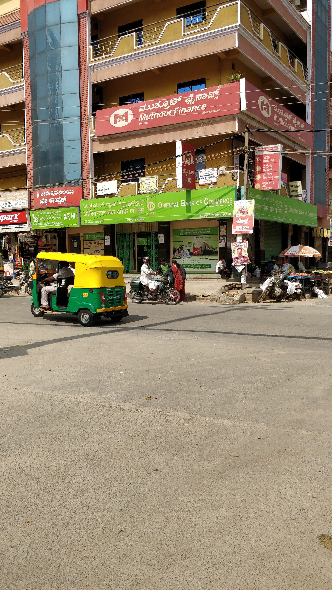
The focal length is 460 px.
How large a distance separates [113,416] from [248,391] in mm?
1868

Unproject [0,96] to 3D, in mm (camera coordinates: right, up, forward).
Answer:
(-10913, 13073, 30643)

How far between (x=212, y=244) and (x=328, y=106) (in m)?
17.5

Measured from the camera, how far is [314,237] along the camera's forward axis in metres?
33.5

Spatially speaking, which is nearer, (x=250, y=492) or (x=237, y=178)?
(x=250, y=492)

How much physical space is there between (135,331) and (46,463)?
7070mm

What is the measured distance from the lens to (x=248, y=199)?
19.4 meters

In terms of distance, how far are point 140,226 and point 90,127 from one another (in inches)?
239

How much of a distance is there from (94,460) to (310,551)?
197cm

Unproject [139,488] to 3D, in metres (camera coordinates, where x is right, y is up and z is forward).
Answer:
(-0.20, -1.47, 3.51)

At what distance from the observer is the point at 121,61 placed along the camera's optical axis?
24631 millimetres

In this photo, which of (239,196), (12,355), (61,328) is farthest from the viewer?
(239,196)

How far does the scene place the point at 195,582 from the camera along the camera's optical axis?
8.20ft

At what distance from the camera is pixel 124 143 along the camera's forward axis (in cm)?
2499

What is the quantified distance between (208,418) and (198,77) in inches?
890

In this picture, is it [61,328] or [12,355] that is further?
[61,328]

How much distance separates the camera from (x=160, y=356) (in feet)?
27.0

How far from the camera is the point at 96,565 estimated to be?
2655 mm

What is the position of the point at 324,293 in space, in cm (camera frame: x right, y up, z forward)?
(745, 5, 2171)

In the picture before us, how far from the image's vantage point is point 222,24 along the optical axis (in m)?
21.1

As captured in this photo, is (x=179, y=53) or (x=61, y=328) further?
(x=179, y=53)

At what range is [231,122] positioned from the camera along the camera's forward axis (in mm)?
21238

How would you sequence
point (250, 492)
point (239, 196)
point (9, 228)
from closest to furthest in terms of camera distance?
point (250, 492)
point (239, 196)
point (9, 228)
